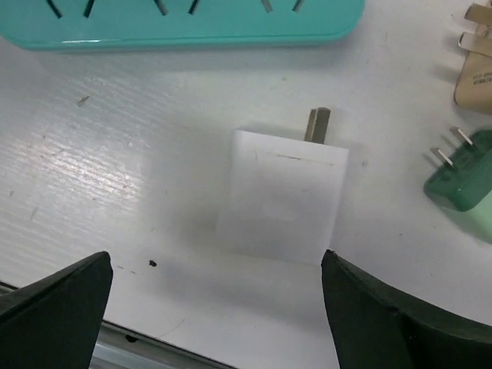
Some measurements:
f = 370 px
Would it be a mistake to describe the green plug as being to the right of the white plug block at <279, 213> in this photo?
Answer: No.
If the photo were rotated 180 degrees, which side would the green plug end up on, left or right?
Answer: Left.
